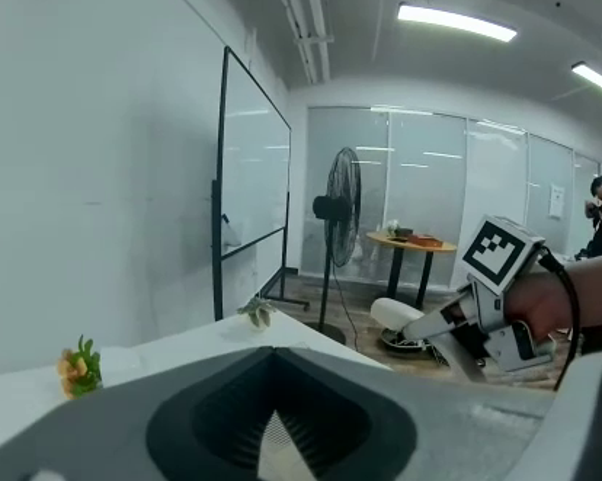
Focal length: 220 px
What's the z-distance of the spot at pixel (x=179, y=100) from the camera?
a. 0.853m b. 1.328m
a.
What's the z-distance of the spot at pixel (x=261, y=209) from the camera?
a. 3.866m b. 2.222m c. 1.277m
c.
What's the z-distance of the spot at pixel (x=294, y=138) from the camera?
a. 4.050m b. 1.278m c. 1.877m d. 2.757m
d.
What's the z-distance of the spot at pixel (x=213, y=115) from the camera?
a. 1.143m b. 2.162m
a.
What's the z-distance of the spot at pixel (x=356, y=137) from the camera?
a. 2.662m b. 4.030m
a.
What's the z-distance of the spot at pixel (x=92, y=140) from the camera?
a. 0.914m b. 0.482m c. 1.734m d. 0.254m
b.
